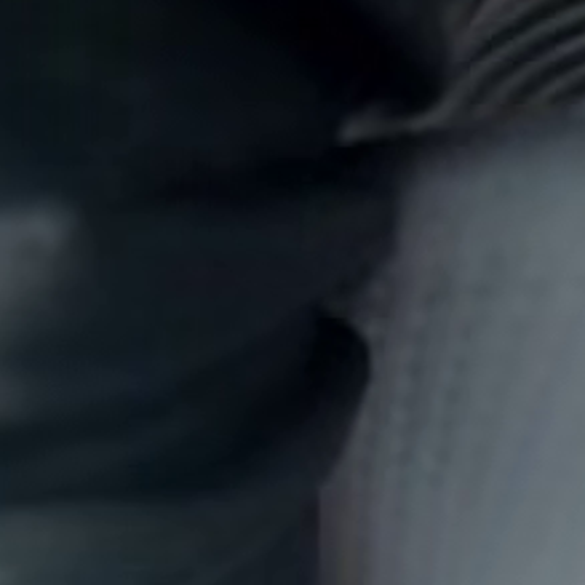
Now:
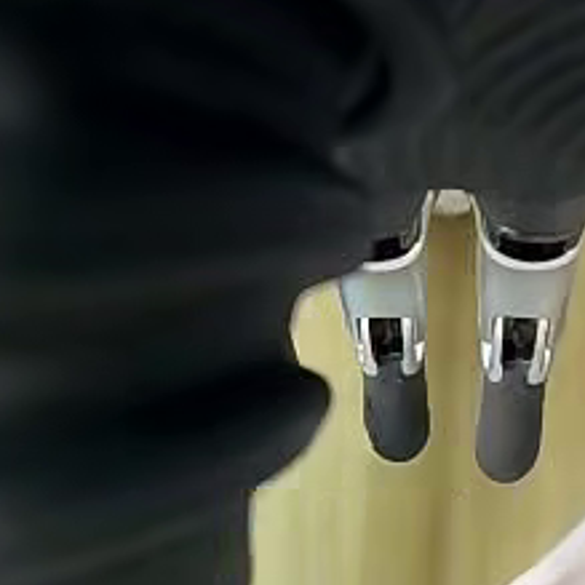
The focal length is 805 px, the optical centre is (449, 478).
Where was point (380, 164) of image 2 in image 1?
on the gripper
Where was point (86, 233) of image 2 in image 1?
on the gripper
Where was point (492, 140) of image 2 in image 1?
on the gripper
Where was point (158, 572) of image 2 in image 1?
on the gripper
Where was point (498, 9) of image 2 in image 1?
on the gripper
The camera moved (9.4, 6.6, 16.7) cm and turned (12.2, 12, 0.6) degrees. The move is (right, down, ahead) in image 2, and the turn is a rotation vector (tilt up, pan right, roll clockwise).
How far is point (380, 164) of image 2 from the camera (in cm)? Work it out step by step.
Same point in image 1: it moves with the camera, so can't triangulate
Depth by eye: about 5.9 cm
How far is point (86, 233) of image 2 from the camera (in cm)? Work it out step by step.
Same point in image 1: it moves with the camera, so can't triangulate
Depth by eye: about 4.2 cm
